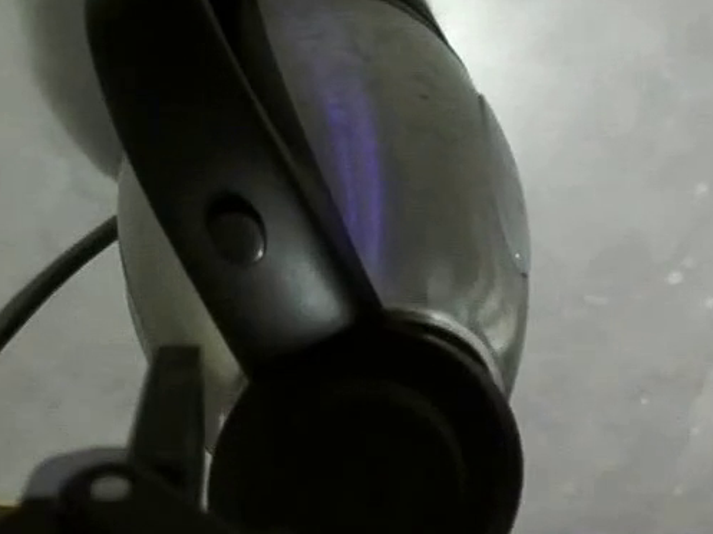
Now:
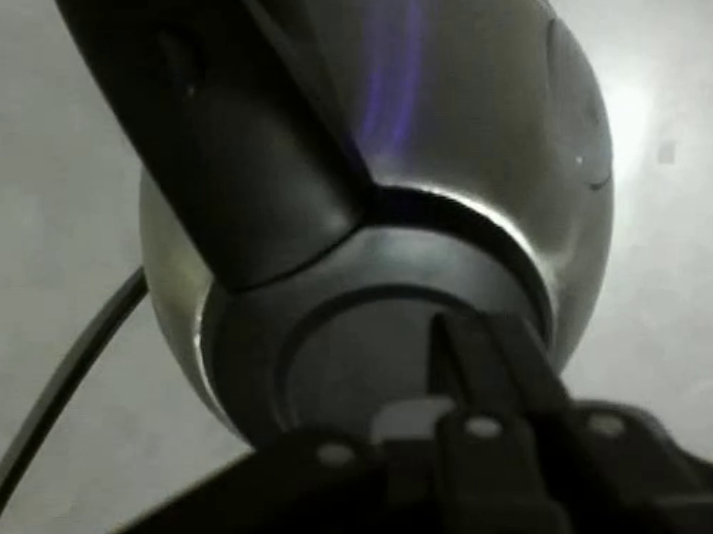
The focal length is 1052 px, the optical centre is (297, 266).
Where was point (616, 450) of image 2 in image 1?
on the gripper
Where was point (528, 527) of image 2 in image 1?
on the gripper
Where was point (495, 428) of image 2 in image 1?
on the gripper
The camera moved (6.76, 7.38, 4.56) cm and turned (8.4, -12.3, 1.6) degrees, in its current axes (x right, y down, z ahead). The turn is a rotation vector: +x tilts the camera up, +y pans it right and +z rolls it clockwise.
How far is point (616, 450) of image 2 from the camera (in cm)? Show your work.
Match in image 1: it moves with the camera, so can't triangulate
Depth ≈ 12.3 cm
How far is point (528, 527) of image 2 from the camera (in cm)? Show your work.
Match in image 1: it moves with the camera, so can't triangulate
Depth ≈ 10.0 cm
